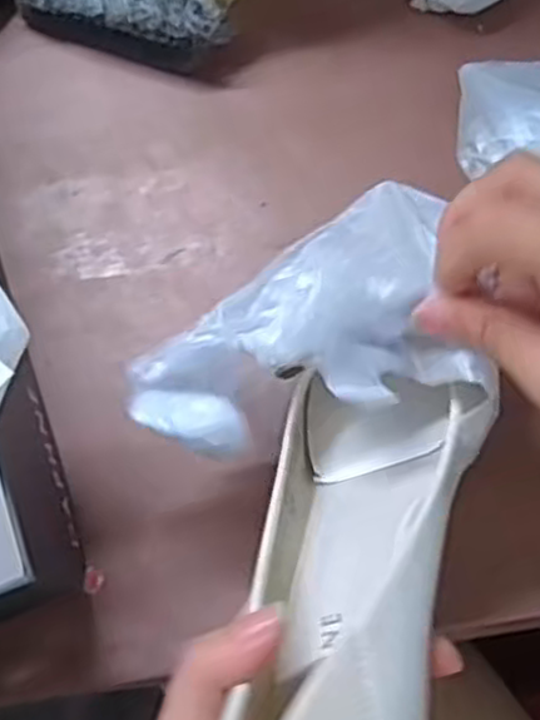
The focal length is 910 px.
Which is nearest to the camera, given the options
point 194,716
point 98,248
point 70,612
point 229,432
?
point 194,716

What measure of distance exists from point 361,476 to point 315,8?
256mm

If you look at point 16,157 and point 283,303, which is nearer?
point 283,303

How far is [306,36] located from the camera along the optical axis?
1.527 feet

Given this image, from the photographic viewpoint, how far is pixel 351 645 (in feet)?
0.840

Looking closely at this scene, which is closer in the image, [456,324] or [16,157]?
[456,324]

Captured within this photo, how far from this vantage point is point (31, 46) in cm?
47.5

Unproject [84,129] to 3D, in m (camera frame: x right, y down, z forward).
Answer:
(-0.093, -0.116, 0.459)

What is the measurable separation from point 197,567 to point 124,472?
0.054 metres

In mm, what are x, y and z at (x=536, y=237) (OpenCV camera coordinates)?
(78, -36, 260)

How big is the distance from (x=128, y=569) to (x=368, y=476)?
123 mm

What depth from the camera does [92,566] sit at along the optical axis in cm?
40.7

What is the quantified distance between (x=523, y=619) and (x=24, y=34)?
38.0cm

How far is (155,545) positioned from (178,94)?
22.4 centimetres

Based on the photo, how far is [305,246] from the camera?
1.193ft

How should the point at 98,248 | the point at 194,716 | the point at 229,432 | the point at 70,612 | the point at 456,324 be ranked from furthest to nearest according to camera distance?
the point at 98,248 → the point at 70,612 → the point at 229,432 → the point at 456,324 → the point at 194,716

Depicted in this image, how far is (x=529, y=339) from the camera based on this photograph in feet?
0.922

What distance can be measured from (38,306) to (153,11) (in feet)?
0.494

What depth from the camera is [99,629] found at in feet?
1.308

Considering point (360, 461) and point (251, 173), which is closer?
point (360, 461)

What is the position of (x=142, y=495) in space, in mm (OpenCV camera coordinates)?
(-57, 61, 412)

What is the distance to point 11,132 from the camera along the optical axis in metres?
0.460

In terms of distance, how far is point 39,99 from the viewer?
46.6 cm
